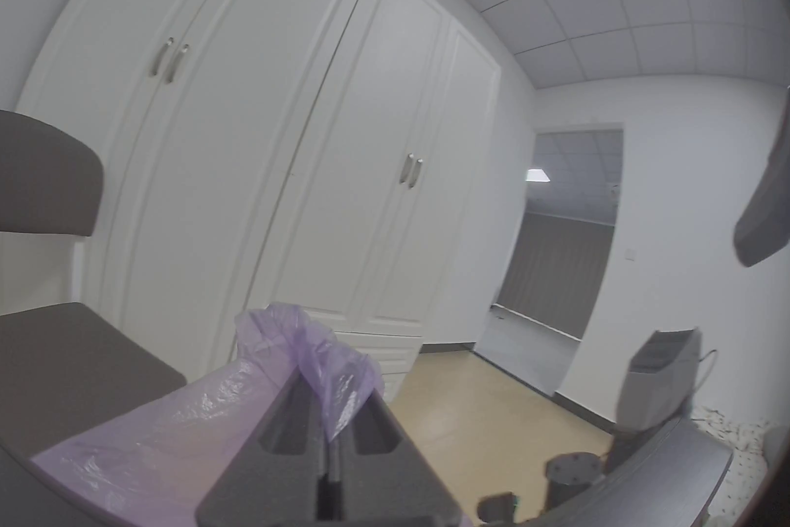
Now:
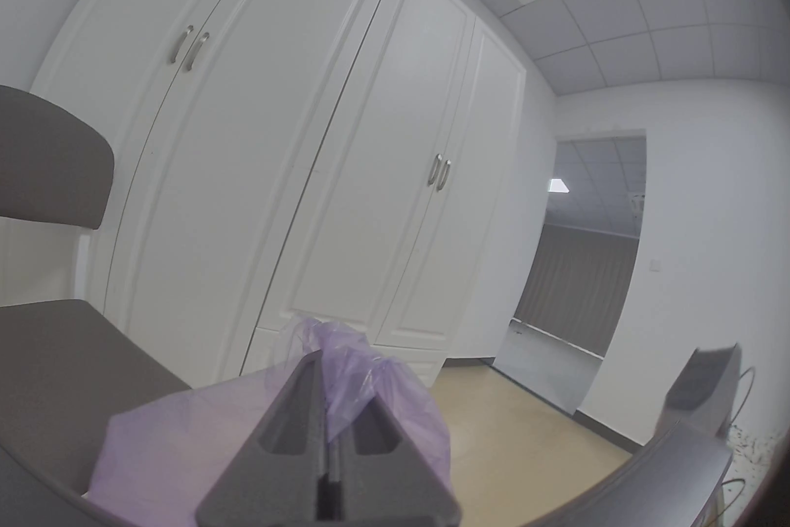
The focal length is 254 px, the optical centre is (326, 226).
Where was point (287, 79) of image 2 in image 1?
[264, 87]
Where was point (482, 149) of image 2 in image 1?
[454, 147]
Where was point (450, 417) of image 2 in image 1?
[431, 399]
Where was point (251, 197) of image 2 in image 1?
[233, 201]
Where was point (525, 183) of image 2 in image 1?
[501, 175]
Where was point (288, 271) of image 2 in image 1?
[270, 267]
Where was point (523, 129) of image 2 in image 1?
[501, 122]
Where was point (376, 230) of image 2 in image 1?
[351, 226]
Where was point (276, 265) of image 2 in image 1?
[258, 262]
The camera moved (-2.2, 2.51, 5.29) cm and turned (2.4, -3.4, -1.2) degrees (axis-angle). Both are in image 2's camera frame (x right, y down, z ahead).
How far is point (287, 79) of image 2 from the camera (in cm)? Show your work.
In image 1: (264, 87)
Lens distortion: too large to triangulate
Depth by eye ≈ 58.1 cm
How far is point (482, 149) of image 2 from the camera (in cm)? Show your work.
In image 1: (454, 147)
Lens distortion: too large to triangulate
Depth by eye ≈ 84.2 cm
